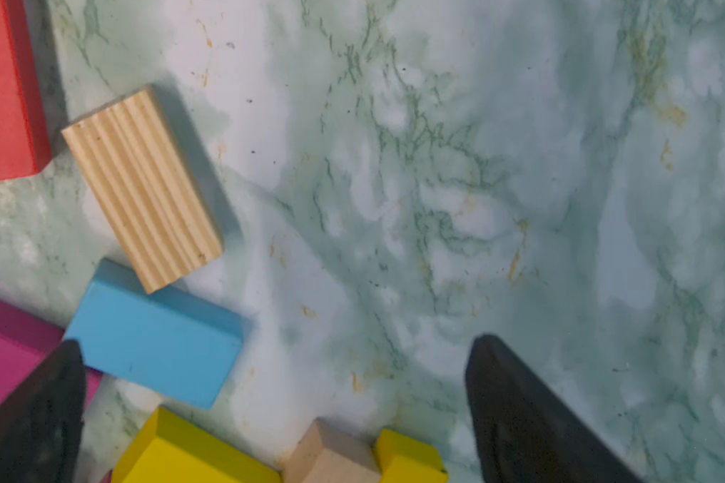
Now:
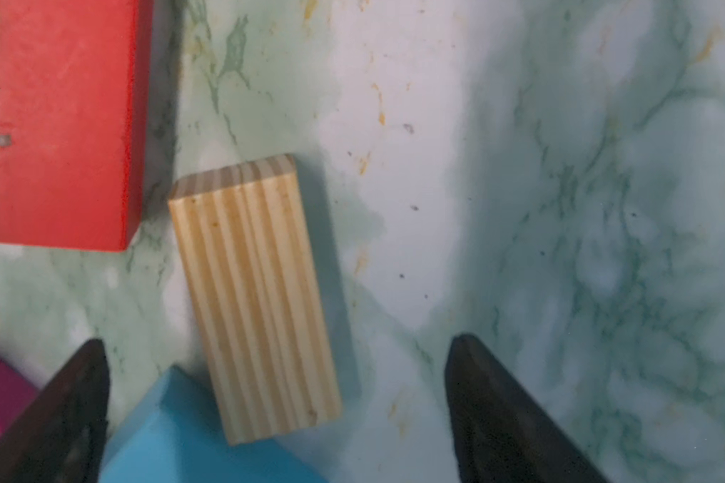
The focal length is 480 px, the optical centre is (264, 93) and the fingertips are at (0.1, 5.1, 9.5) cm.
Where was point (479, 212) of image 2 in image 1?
[296, 93]
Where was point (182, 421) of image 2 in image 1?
[113, 287]
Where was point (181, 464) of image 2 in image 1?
[118, 315]
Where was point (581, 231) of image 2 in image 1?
[371, 89]
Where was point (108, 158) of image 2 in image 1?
[11, 110]
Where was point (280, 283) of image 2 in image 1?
[156, 171]
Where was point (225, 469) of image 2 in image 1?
[151, 311]
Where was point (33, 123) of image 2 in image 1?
out of view
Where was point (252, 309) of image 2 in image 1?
[141, 193]
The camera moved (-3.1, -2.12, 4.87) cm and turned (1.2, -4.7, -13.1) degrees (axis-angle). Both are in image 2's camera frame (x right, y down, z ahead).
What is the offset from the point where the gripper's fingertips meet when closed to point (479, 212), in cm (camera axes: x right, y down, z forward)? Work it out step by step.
Match in image 1: (296, 93)
Lens distortion: small
With the camera's turn undone = (296, 93) rotated by (-1.2, 4.7, 13.1) degrees = (334, 115)
Parallax in x = 334 - 479 = -145 px
Pixels from centre = 334 - 264 = 70 px
Depth = (focal length * move right - pixels from centre * move ahead) / parallax = (480 * (-3.1) - 70 * 4.87) / (-145) = (-1488 - 340.9) / (-145) = -1828.9 / (-145) = 12.6 cm
Right of the camera ~ 5.6 cm
Down from the camera ~ 2.9 cm
Offset = (right, down, depth) - fingertips = (5.6, 2.9, 12.6) - (0.1, 5.1, 9.5) = (5.5, -2.2, 3.1) cm
If I closed now, would that point be between the fingertips? no
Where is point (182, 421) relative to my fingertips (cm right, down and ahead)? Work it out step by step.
Match in image 1: (113, 287)
Lens distortion: small
With the camera's turn undone = (113, 287) rotated by (-1.2, 4.7, 13.1) degrees = (114, 259)
Parallax in y = 259 - 421 = -162 px
Pixels from centre = 259 - 93 = 166 px
Depth = (focal length * move down - pixels from centre * move ahead) / parallax = (480 * (-2.12) - 166 * 4.87) / (-162) = (-1017.6 - 808.42) / (-162) = -1826.02 / (-162) = 11.3 cm
Right of the camera ~ -2.0 cm
Down from the camera ~ 7.2 cm
Offset = (right, down, depth) - fingertips = (-2.0, 7.2, 11.3) - (0.1, 5.1, 9.5) = (-2.1, 2.1, 1.8) cm
If I closed now, would that point be between the fingertips? no
